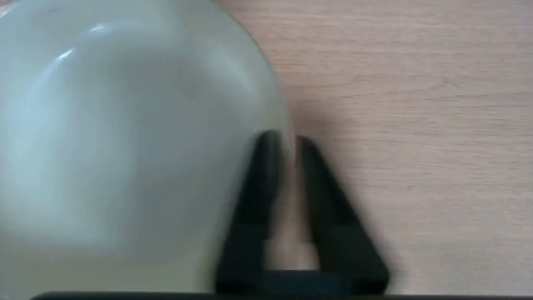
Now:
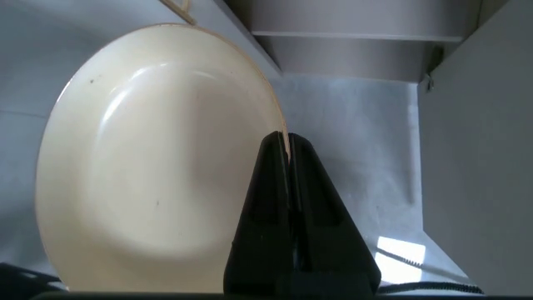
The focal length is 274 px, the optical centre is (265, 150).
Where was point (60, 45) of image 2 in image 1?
out of view
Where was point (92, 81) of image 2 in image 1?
moved
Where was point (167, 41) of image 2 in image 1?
moved
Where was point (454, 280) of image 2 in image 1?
out of view
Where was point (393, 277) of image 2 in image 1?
out of view
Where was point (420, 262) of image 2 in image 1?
out of view
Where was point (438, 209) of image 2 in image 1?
out of view
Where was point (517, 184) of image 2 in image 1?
out of view
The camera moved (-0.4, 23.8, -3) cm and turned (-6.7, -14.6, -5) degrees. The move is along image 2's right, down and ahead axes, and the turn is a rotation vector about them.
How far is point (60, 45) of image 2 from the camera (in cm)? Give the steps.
Match in image 1: out of view, so can't triangulate
Depth by eye ≈ 60.9 cm
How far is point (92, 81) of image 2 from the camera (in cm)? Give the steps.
Match in image 1: it moved, so can't triangulate
Depth by eye ≈ 14.6 cm
